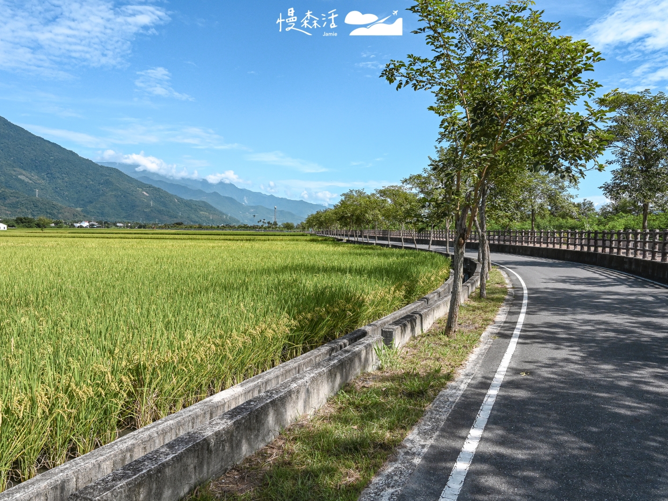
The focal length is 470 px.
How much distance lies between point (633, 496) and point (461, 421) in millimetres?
1537

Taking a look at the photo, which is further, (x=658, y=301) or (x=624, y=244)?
(x=624, y=244)

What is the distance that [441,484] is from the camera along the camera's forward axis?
129 inches

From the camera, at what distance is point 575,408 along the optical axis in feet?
15.4

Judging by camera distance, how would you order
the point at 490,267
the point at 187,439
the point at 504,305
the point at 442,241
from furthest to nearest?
the point at 442,241 → the point at 490,267 → the point at 504,305 → the point at 187,439

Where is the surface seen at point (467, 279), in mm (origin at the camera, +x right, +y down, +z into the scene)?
(5179, 1116, 18015)

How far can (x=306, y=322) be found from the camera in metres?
6.61

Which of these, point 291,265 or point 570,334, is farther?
point 291,265

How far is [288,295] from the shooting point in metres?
7.82

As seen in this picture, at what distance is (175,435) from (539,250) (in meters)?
32.6

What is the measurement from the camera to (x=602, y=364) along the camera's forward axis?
20.5ft

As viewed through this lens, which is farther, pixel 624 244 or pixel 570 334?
pixel 624 244

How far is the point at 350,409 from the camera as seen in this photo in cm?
455

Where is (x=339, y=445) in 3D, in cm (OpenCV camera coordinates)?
(5, 159, 379)

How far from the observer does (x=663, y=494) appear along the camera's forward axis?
312cm

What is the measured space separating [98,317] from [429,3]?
688 centimetres

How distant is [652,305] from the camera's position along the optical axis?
36.5ft

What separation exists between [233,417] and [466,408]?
8.28ft

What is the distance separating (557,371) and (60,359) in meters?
5.61

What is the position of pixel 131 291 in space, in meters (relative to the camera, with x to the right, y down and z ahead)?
(-3.58, 0.73, 8.28)

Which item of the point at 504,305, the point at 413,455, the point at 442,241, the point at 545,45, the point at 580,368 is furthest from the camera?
the point at 442,241

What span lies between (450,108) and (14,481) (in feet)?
26.8

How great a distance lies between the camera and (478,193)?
8.67 meters
